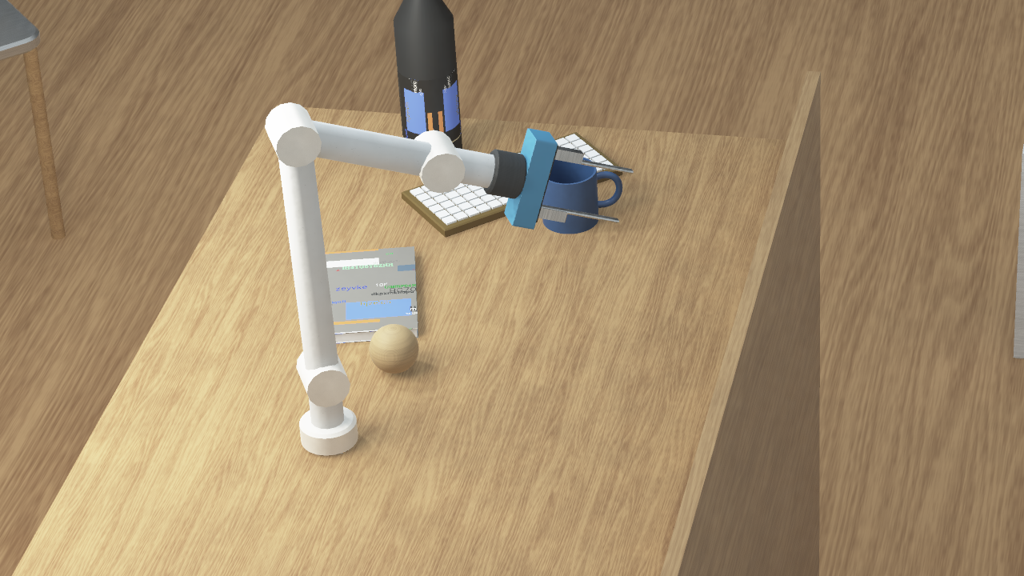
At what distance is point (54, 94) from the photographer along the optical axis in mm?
6809

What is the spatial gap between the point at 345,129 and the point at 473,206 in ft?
2.292

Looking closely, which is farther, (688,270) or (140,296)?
(140,296)

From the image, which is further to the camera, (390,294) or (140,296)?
(140,296)

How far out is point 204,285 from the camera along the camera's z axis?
4.451 metres

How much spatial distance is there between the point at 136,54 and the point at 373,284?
266.9cm

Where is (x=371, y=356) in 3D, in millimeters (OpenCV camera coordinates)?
(-188, 92, 4221)

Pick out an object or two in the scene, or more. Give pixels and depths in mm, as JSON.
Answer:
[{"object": "mug", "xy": [577, 194], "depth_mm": 4480}]

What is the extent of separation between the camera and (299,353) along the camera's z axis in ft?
14.091

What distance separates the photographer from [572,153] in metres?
4.004

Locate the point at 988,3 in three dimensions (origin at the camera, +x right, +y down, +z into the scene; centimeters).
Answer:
(105.0, -62.7, 693.7)

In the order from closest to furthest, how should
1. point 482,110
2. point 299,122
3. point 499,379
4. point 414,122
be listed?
point 299,122 → point 499,379 → point 414,122 → point 482,110

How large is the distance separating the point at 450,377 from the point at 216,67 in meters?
2.771

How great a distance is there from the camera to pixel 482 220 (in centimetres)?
454.2

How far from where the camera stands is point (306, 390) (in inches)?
158.78

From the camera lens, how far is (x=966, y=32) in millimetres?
6833

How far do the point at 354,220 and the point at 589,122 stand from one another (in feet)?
6.791

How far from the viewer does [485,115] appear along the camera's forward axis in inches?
261.34
